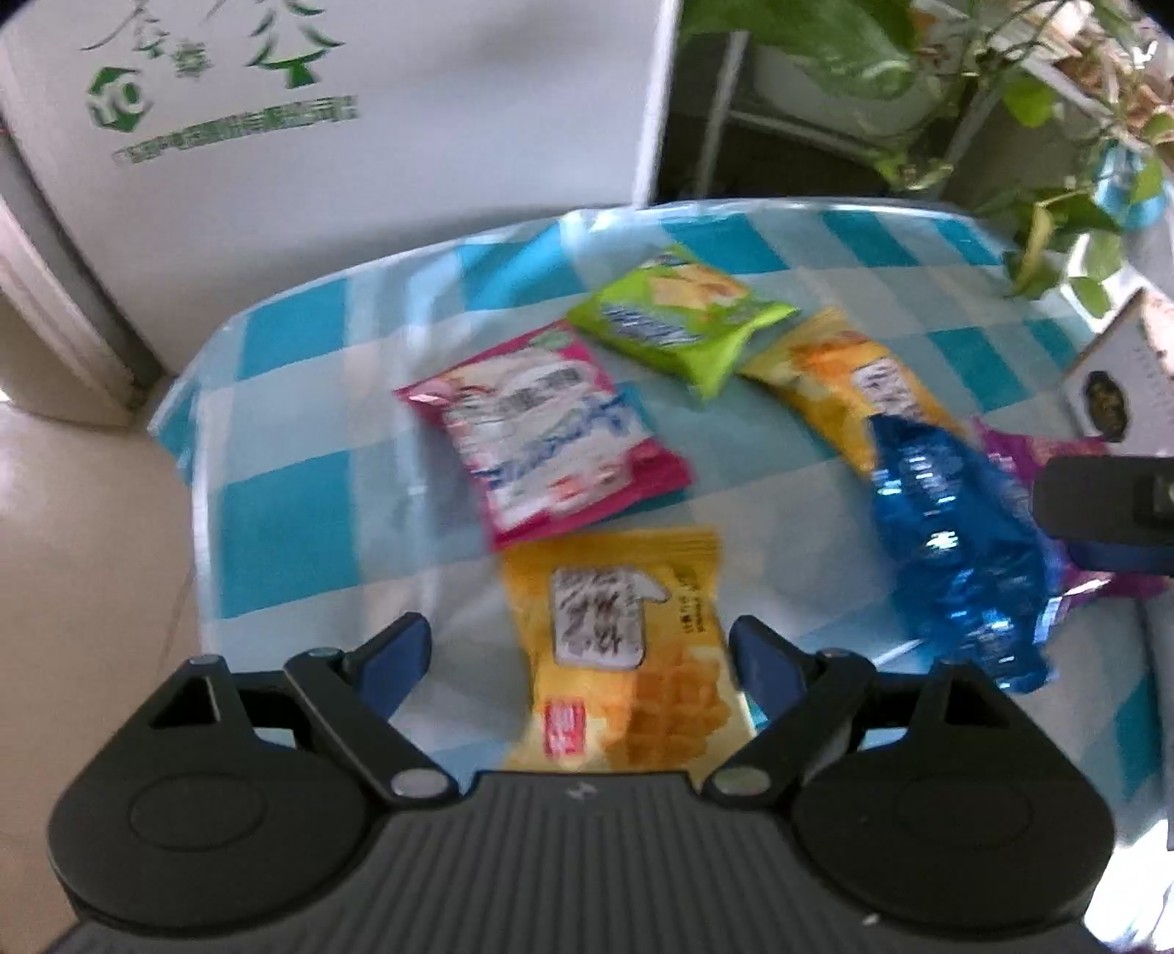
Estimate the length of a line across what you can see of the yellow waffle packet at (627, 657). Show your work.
Real size ≈ 5.0 cm
Opposite edges: (530, 659), (728, 655)
Size in pixels = √((728 - 530)² + (659 - 655)²) = 198 px
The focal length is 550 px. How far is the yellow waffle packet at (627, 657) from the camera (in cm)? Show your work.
Distance from the camera = focal length × real size / size in pixels = 550 × 5.0 / 198 = 13.9 cm
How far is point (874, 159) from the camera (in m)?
0.223
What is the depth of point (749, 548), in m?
0.174
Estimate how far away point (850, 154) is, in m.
0.430
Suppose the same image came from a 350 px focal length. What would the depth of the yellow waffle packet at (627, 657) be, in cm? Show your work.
Distance from the camera = focal length × real size / size in pixels = 350 × 5.0 / 198 = 8.8 cm
